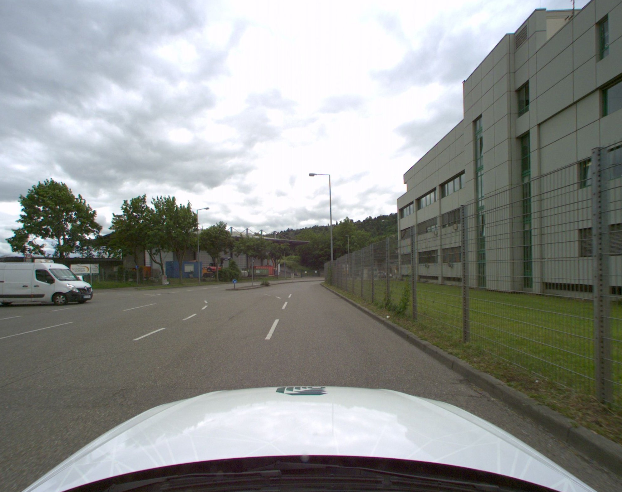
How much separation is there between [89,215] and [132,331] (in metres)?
40.8

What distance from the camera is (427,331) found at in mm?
6596

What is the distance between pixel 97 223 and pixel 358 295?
3912 centimetres

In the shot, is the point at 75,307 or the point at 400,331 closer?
the point at 400,331

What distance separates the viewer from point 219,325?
8.47m

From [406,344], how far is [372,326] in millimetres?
2027

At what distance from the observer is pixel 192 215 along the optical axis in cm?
4257

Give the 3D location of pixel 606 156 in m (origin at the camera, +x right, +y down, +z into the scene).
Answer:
(2.83, -0.83, 3.12)

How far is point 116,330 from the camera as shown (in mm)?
7825

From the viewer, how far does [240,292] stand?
77.6 feet

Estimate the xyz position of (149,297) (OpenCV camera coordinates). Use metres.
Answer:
(-10.84, 3.43, 19.49)

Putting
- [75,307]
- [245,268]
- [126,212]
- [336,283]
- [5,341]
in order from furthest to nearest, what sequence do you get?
[245,268], [126,212], [336,283], [75,307], [5,341]

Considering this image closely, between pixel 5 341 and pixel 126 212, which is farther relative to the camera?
pixel 126 212

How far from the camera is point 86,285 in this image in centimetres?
1695

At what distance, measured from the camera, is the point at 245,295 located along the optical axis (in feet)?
67.8

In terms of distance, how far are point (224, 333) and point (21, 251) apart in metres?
42.5

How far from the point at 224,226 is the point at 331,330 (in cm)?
4497

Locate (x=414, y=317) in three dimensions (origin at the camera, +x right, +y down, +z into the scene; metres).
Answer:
(2.70, 1.88, 7.95)

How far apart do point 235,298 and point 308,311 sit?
8021mm

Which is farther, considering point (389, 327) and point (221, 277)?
point (221, 277)

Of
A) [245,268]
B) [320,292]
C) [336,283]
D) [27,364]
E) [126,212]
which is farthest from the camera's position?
[245,268]

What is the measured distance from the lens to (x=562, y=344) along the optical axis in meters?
5.53

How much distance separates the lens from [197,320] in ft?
30.4
